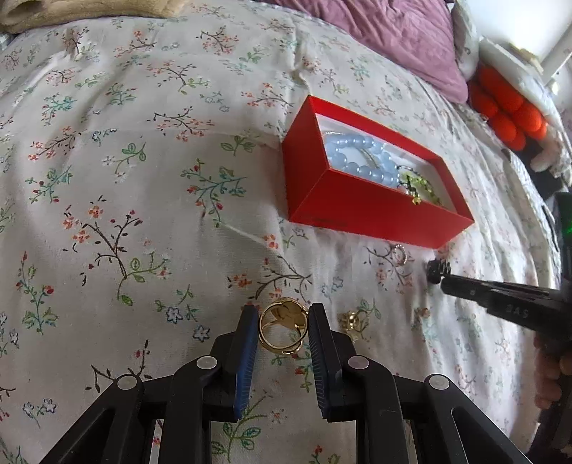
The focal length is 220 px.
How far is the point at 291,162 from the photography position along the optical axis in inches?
7.93

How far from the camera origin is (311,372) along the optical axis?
0.447 ft

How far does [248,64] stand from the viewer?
270 mm

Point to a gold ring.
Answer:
[282,329]

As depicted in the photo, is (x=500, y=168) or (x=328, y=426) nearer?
(x=328, y=426)

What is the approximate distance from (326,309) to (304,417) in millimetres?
70

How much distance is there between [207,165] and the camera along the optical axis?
0.179m

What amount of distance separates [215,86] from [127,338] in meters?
0.242

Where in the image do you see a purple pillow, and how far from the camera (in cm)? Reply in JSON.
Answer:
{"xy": [404, 39], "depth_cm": 50.2}

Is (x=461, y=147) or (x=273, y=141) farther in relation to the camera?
(x=461, y=147)

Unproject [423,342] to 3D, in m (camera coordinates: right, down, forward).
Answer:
(0.112, 0.084, 0.179)

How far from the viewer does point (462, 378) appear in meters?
0.178

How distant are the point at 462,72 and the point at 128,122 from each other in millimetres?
971

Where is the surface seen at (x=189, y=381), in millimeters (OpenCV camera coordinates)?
(-29, 42, 64)

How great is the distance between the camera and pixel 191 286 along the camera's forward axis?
0.448 feet

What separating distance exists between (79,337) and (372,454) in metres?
0.139

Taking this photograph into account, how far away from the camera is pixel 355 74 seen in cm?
34.8

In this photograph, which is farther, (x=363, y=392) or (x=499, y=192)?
(x=499, y=192)

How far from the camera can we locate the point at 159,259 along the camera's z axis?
136 millimetres
